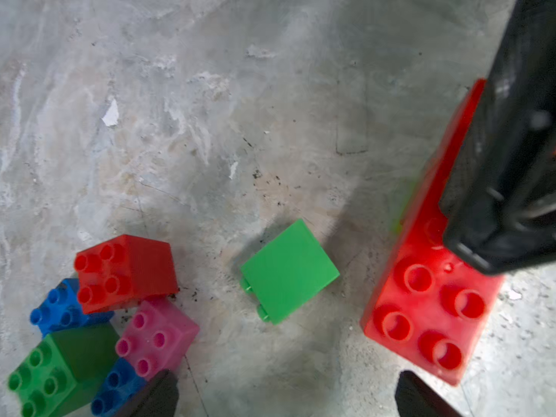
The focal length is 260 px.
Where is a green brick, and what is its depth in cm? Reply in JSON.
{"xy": [289, 270], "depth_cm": 12.1}
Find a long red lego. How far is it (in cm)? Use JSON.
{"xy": [427, 308], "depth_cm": 9.6}
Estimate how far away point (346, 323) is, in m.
0.14
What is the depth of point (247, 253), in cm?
16.0
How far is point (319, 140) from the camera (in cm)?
16.1
